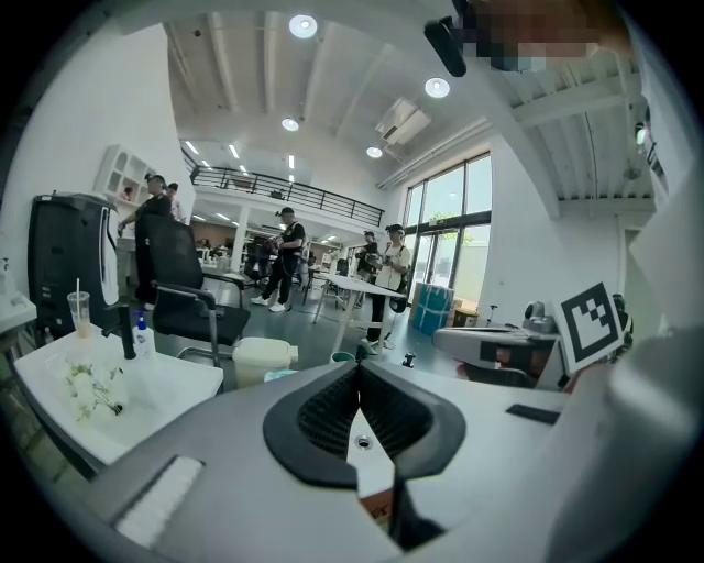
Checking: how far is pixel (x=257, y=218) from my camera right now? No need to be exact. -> 17 ft
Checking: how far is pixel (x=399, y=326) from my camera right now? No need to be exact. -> 10 ft
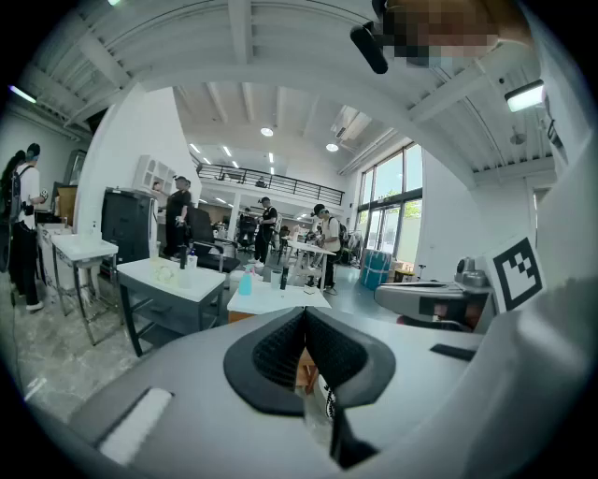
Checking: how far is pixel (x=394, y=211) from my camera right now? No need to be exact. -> 13 ft
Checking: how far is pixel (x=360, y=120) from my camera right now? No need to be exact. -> 12 ft
